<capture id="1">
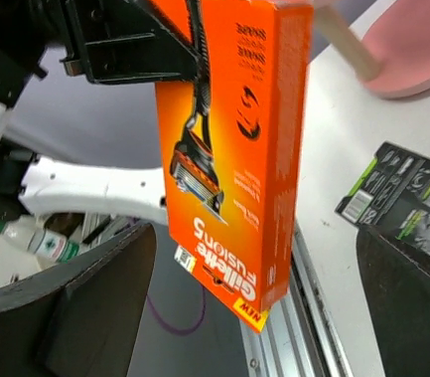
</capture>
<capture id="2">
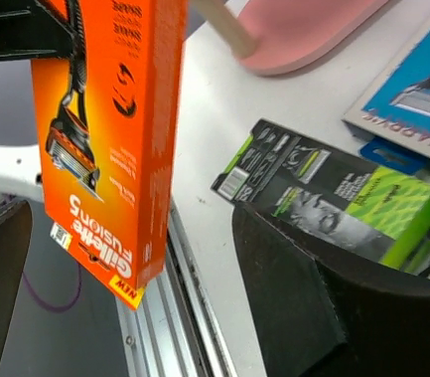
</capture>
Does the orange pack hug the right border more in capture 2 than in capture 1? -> no
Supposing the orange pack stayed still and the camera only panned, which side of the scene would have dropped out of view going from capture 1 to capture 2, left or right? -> left
